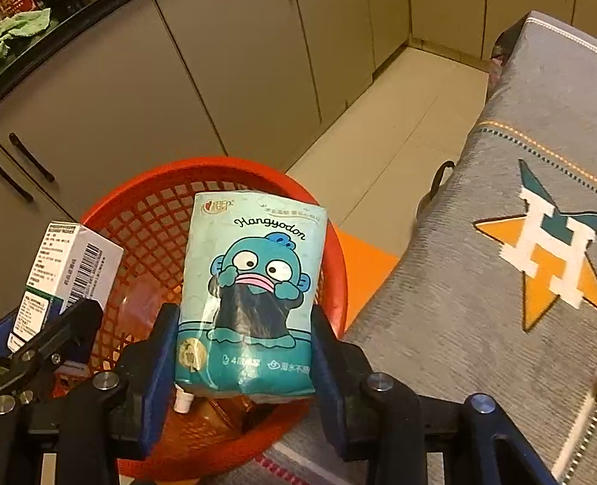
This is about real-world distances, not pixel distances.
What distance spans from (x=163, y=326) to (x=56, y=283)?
0.266ft

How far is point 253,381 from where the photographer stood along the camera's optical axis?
3.71 inches

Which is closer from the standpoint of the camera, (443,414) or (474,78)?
(443,414)

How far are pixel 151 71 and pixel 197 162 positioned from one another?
49.6cm

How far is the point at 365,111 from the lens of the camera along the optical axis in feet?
4.17

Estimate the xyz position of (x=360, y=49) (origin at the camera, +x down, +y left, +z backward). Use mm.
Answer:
(-693, -252, -1148)

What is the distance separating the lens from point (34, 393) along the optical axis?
9.6cm

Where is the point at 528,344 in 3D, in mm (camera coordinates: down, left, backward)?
(53, -119, -147)

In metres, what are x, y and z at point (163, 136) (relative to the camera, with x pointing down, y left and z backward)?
(-0.230, 0.288, -0.702)

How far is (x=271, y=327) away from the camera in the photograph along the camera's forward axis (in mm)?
103

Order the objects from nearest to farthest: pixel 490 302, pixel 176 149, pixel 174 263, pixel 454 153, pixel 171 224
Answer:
1. pixel 490 302
2. pixel 171 224
3. pixel 174 263
4. pixel 176 149
5. pixel 454 153

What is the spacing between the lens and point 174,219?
26.8 centimetres

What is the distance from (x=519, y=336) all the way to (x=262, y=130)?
2.994ft

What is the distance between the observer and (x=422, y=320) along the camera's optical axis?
16.2cm

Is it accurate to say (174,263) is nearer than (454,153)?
Yes

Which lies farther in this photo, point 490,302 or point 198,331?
point 490,302

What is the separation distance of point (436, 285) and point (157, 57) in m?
0.66

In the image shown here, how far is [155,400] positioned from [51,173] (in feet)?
2.08

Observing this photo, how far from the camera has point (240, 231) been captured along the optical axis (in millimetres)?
118

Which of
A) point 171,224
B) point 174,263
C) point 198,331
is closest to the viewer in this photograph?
point 198,331

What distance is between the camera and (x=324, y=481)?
0.430 ft

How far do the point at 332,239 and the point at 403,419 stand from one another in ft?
0.40

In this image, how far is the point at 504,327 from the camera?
15.4cm
